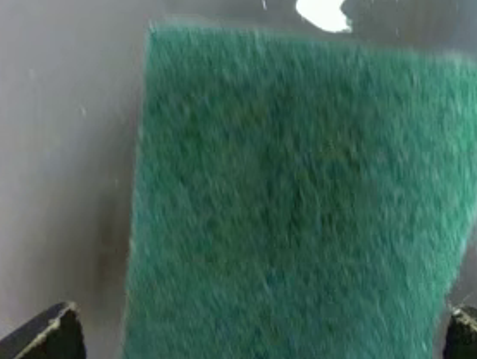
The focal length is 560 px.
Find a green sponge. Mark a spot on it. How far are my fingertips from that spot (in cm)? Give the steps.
Where the fingertips would meet: at (260, 334), depth ≈ 9.5 cm
Green sponge: at (310, 154), depth ≈ 8.8 cm
Forward = object depth − fingertip depth = 8.8 − 9.5 = -0.7 cm
Right of the fingertips ≈ 0.8 cm
Down from the fingertips ≈ -3.1 cm
Distance = √(forward² + right² + down²) = √((-0.7)² + 0.8² + (-3.1)²) = 3.3 cm
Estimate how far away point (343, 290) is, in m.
0.088
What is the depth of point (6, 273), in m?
0.114
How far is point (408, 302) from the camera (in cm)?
8.7
